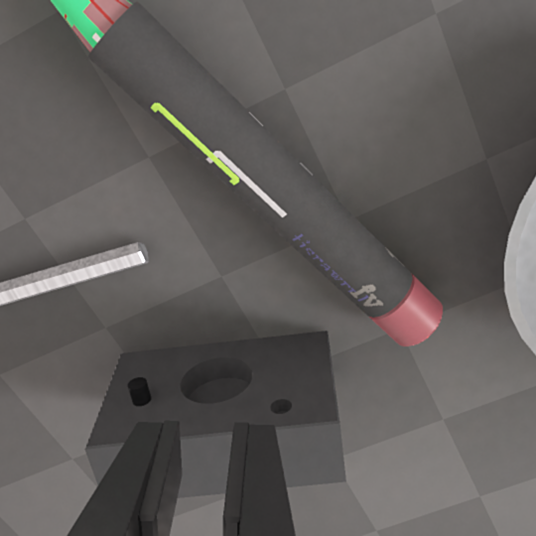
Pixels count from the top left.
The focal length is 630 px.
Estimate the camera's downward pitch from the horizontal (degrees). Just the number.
62

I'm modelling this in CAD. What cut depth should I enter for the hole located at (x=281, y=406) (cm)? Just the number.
0.4

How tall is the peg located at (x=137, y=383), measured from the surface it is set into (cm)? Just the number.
0.6

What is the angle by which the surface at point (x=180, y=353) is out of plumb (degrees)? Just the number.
0

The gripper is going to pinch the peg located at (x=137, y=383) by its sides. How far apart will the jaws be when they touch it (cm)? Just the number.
0.5

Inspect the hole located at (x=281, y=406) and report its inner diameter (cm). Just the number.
0.6

